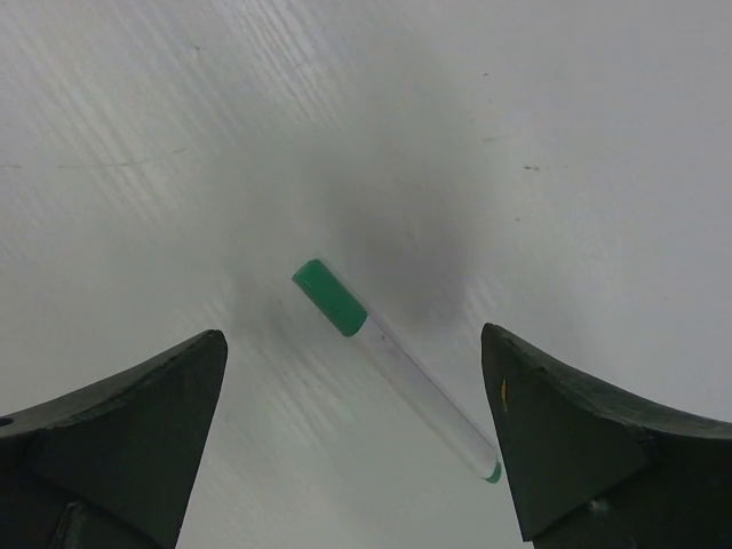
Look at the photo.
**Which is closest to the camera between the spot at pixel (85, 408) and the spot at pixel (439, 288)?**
The spot at pixel (85, 408)

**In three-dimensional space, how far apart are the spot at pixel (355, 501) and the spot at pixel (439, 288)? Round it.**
11 centimetres

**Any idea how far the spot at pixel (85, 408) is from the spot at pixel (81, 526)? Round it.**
2 centimetres

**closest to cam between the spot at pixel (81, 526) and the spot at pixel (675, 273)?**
The spot at pixel (81, 526)

